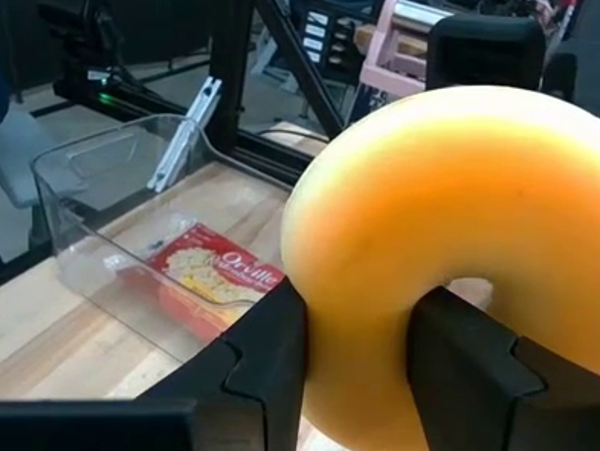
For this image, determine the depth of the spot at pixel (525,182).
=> Roughly 7.8cm
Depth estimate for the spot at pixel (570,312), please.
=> Roughly 8.4cm
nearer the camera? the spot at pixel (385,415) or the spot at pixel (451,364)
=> The spot at pixel (451,364)
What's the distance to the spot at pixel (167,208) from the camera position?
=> Roughly 54.3cm
